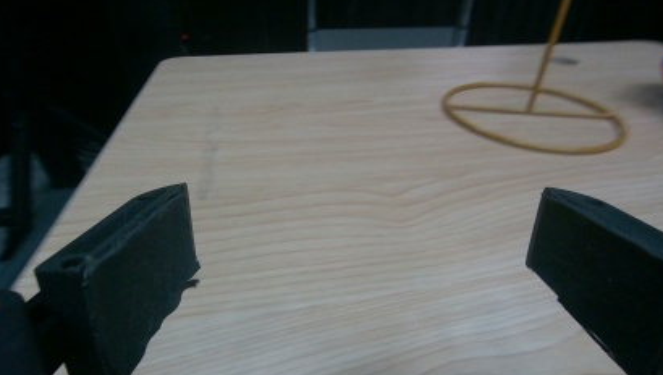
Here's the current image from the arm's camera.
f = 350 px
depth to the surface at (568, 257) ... 3.2 inches.
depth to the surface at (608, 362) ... 5.5 inches.
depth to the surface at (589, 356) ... 5.6 inches.
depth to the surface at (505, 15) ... 86.0 inches.
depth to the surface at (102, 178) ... 9.4 inches.
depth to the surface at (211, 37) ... 70.0 inches.
